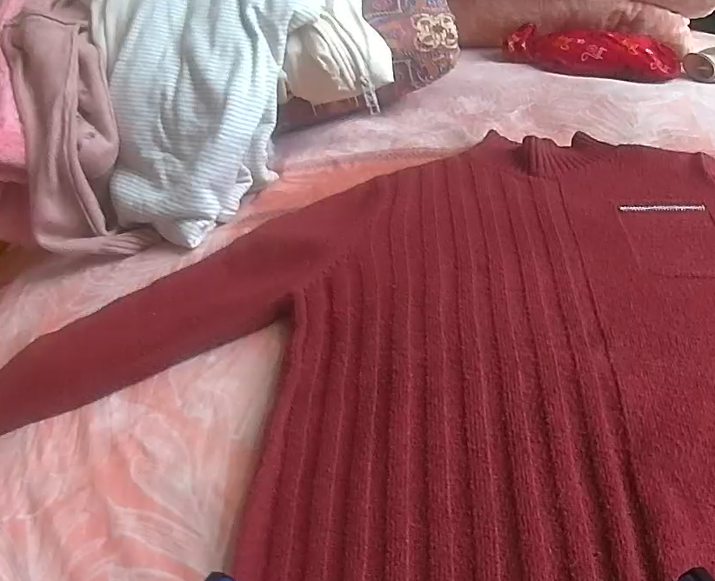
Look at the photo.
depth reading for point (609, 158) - 504 millimeters
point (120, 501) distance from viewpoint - 333 millimeters
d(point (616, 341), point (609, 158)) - 265 millimeters
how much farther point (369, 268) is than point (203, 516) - 130 millimeters
